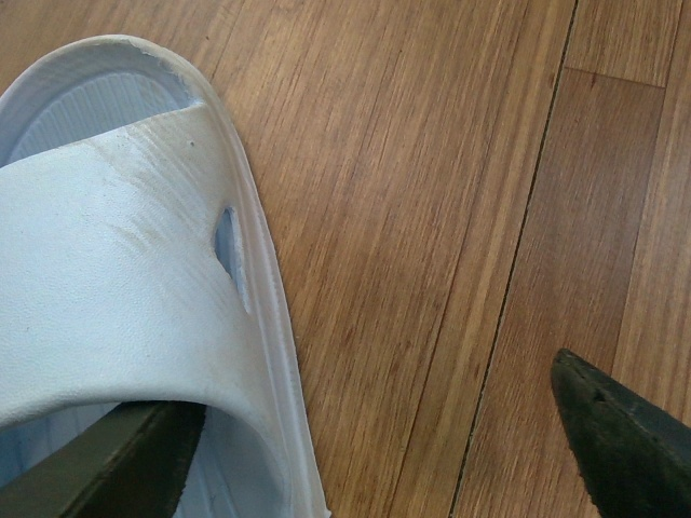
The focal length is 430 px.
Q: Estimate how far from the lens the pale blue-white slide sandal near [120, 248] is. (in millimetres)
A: 84 mm
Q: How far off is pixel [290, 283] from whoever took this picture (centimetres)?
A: 14 cm
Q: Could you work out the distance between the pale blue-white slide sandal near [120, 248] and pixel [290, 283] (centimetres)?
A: 6 cm
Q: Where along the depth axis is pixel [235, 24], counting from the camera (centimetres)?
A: 17 cm
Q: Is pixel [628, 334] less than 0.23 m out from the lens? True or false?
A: true
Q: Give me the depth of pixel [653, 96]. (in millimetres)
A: 150 mm
